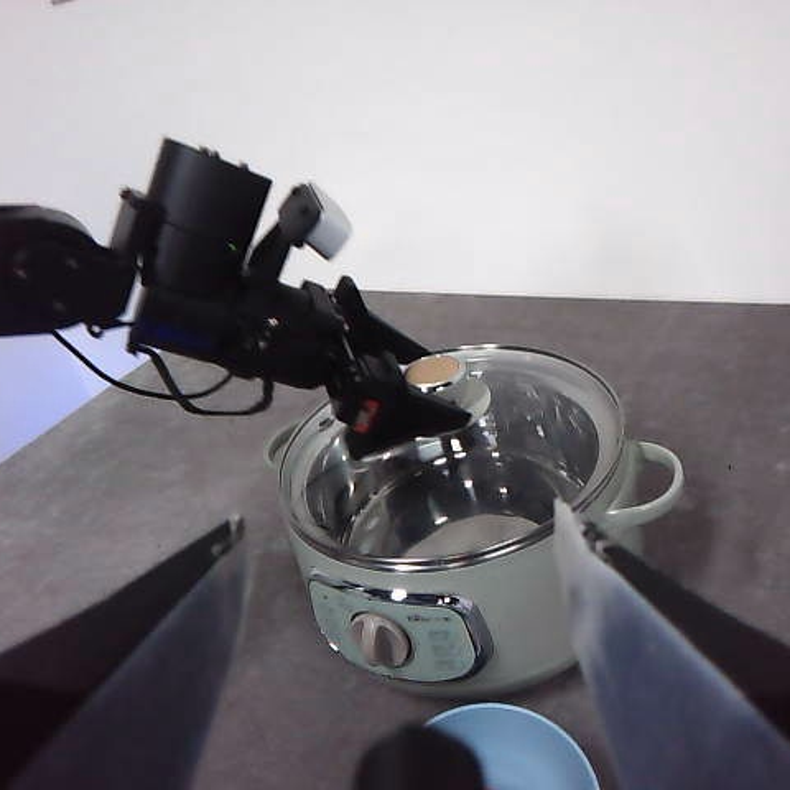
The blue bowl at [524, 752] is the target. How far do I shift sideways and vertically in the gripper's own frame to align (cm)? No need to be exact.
It's 7 cm right and 27 cm down.

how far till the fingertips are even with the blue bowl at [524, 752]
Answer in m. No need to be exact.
Around 0.21 m forward.

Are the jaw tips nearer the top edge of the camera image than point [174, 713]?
Yes.

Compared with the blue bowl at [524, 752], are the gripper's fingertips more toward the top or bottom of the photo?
The gripper's fingertips are nearer the top of the photo than the blue bowl at [524, 752].

